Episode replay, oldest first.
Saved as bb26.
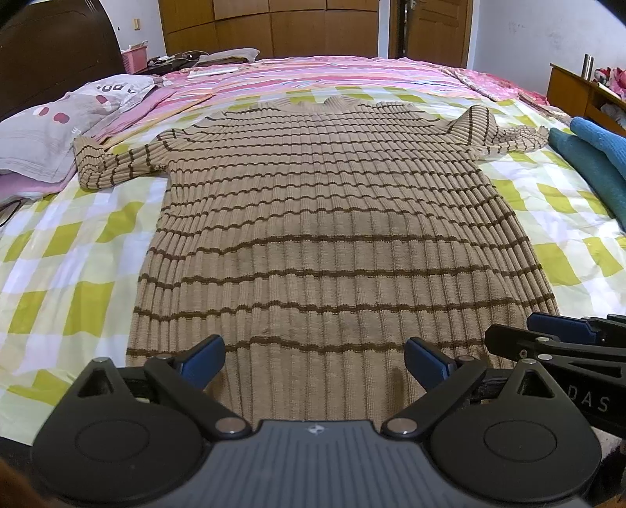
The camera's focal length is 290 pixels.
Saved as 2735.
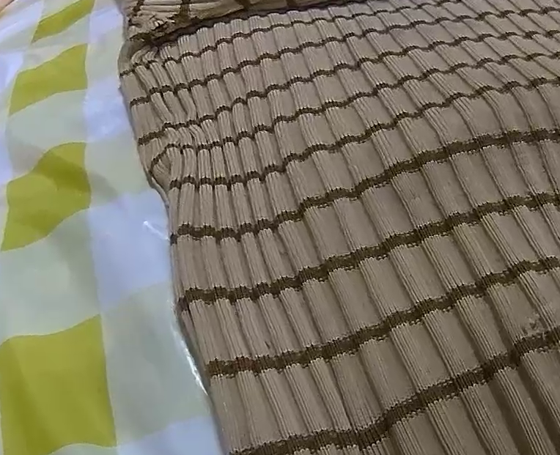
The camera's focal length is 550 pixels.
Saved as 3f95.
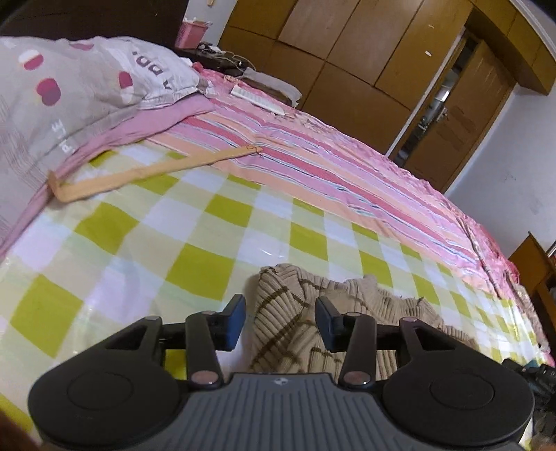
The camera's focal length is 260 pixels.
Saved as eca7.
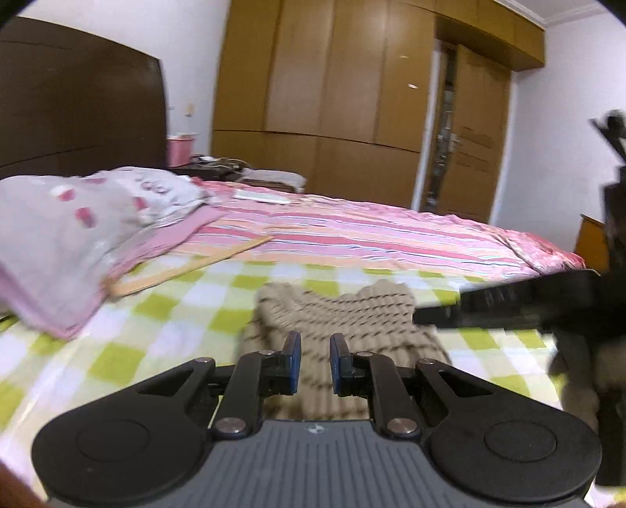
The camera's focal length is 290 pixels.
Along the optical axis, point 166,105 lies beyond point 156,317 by 741 mm.
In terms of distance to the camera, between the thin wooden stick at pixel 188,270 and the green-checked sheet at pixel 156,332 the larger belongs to the thin wooden stick.
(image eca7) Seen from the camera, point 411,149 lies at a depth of 2091 mm.
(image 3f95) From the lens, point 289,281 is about 254 mm away.
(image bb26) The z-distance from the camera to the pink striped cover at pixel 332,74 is 720 mm.
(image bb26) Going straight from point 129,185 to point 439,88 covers 786 mm.
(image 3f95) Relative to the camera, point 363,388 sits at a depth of 57 mm.
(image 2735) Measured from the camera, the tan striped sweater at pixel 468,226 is 183 mm away.
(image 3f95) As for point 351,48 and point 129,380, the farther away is point 351,48.
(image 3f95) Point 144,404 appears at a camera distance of 45 mm.
